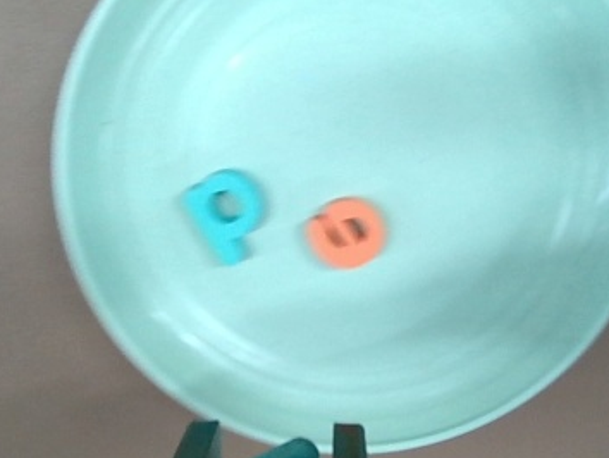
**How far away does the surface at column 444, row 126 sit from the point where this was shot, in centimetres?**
It's roughly 23.4 cm from the lens.

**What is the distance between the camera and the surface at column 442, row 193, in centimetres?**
It's 24.1 cm away.

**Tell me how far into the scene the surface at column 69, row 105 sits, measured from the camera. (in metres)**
Its depth is about 0.212 m.

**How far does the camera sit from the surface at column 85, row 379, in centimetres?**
The surface at column 85, row 379 sits about 26.7 cm away.

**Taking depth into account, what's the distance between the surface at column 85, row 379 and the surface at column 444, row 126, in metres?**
It's about 0.170 m.

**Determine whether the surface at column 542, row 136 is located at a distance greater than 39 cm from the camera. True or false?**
false

